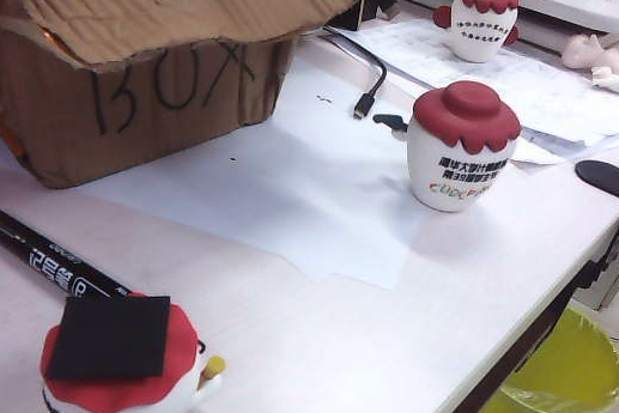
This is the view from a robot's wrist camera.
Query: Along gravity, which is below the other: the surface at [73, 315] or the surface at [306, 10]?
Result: the surface at [73, 315]
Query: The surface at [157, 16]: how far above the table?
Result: about 4.6 inches
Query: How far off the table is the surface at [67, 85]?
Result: about 2.6 inches
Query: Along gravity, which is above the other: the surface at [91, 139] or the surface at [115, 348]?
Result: the surface at [115, 348]
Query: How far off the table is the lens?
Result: about 7.9 inches
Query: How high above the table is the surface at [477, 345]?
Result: about 0.0 inches
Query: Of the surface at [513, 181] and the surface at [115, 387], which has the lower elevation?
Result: the surface at [513, 181]
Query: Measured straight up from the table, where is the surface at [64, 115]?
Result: about 2.0 inches
